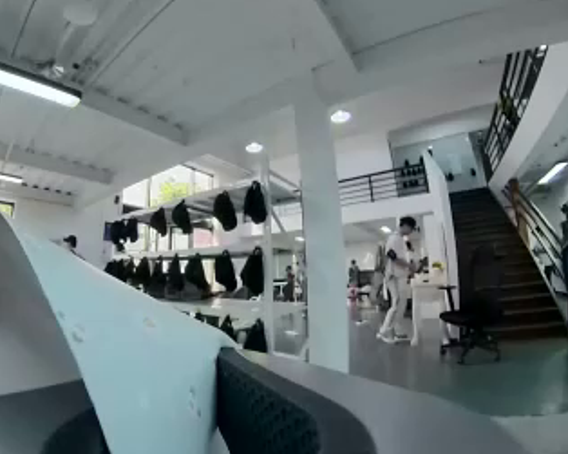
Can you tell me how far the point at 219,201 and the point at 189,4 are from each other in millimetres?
1294

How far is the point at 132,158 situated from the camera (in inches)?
130.47

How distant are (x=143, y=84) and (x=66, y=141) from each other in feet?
5.25

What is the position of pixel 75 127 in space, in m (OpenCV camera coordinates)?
(-2.288, -1.121, 2.378)

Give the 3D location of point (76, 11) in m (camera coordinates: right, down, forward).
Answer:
(-1.016, -1.132, 0.920)

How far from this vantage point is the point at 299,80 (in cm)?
216.1

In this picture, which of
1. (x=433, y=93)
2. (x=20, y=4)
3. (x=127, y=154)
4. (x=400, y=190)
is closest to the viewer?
(x=20, y=4)

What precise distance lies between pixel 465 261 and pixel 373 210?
4.25 metres

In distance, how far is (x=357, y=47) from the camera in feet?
6.18

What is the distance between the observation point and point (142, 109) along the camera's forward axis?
232.0 cm

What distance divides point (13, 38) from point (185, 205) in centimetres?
185.0

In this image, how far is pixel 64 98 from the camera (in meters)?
1.44

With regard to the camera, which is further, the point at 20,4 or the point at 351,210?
the point at 351,210

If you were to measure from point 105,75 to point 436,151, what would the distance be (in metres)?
8.03

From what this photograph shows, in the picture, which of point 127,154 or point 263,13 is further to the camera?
point 127,154

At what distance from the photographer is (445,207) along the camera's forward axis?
328.7 centimetres

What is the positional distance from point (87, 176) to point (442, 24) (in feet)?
14.70

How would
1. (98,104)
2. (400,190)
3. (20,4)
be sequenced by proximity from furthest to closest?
(400,190)
(98,104)
(20,4)

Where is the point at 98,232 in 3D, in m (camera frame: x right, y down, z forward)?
(-3.709, 0.144, 4.729)

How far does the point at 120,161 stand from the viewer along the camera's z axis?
3.37m

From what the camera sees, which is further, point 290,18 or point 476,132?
point 476,132

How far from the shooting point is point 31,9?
3.165 ft

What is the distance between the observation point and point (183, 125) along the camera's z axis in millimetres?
2728
